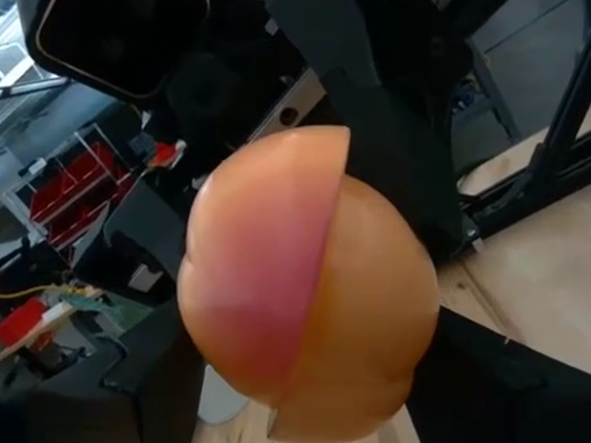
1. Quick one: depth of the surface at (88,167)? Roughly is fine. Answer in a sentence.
It's about 4.6 m away.
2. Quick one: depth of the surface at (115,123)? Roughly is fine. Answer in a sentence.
It's about 4.6 m away.
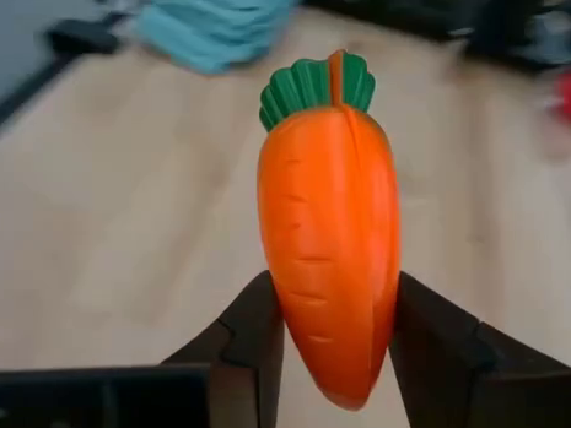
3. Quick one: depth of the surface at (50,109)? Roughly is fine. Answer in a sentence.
It's about 0.3 m away.
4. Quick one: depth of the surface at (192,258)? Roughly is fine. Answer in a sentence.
It's about 0.2 m away.
